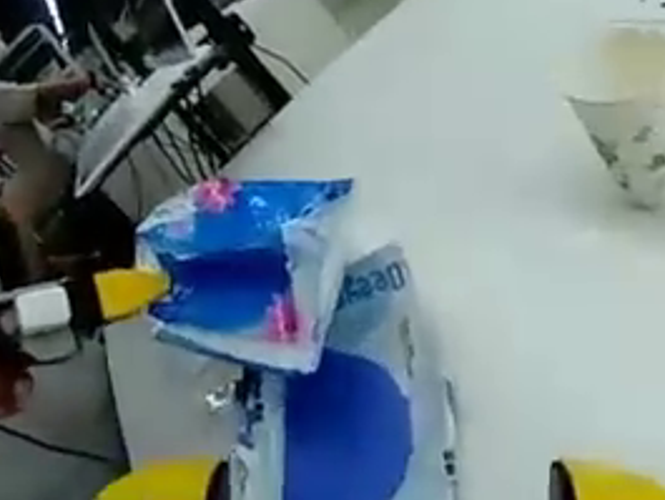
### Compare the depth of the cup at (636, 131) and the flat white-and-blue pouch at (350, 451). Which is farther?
the flat white-and-blue pouch

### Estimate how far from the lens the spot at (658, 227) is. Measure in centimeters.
25 cm

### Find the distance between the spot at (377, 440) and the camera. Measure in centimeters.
25 cm

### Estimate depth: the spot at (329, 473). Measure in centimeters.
25 cm

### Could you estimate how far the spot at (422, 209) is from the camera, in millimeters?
392 mm

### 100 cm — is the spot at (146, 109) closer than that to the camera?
yes

